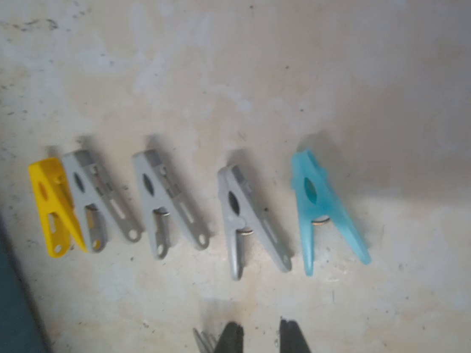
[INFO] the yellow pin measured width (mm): 20
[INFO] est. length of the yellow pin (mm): 53
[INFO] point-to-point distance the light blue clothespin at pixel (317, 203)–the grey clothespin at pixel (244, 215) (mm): 35
